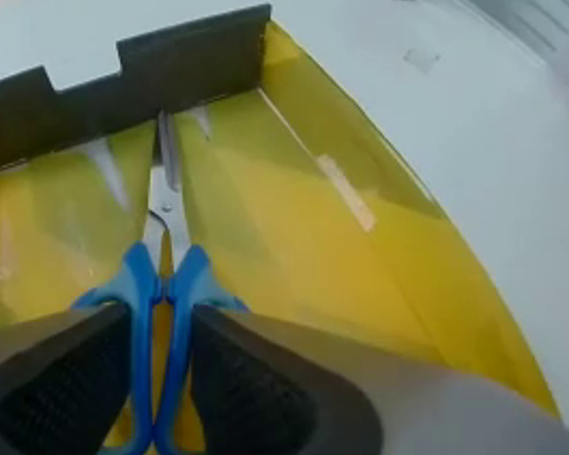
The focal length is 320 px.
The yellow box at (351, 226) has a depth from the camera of 6.2 inches.
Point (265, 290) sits 5.5 inches from the camera.
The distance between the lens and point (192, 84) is 6.1 inches.
